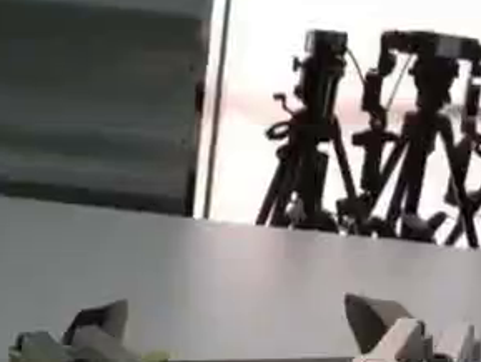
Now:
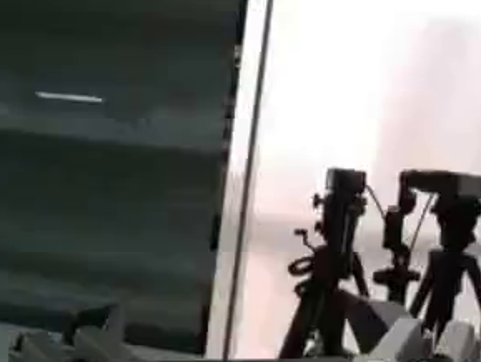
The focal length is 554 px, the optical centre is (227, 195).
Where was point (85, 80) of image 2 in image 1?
out of view
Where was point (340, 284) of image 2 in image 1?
[319, 146]
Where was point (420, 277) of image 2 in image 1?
[395, 138]
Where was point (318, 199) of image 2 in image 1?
[298, 62]
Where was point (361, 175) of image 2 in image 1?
[342, 37]
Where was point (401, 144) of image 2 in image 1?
[380, 5]
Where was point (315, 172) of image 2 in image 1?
[294, 35]
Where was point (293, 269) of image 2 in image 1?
[271, 134]
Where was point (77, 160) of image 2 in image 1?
[41, 25]
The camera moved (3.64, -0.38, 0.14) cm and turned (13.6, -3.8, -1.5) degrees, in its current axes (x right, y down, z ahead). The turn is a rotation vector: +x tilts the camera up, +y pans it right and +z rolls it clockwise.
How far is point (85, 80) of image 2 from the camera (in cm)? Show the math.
In image 1: out of view, so can't triangulate
Estimated depth ≈ 154.2 cm
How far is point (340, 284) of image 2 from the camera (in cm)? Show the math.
In image 1: (319, 146)
Lens distortion: small
With the camera's turn undone = (319, 146) rotated by (-13.6, 3.8, 1.5) degrees = (358, 282)
Disparity in x = 358 - 340 = 18 px
Pixels from centre = 358 - 227 = 131 px
Depth = (focal length × move right - pixels from centre × move ahead) / disparity = (554 × 3.64 - 131 × 0.14) / 18 = (2016.56 - 18.34) / 18 = 1998.22 / 18 = 111.0 cm
